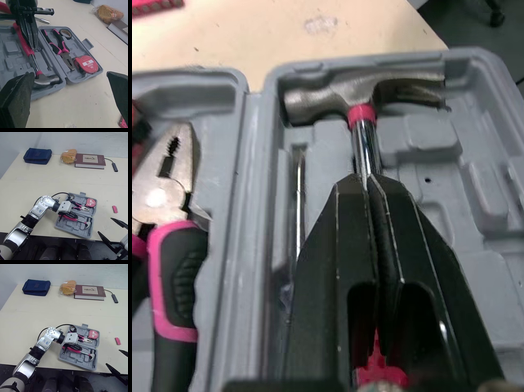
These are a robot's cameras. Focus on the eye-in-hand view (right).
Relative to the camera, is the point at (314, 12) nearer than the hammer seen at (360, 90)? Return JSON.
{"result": false}
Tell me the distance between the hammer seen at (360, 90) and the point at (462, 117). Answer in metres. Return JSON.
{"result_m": 0.05}
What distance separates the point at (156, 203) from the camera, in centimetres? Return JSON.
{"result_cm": 13}
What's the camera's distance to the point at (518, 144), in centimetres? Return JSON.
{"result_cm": 12}
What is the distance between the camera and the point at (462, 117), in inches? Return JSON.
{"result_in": 6}
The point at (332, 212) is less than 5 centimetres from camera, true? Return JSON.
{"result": false}
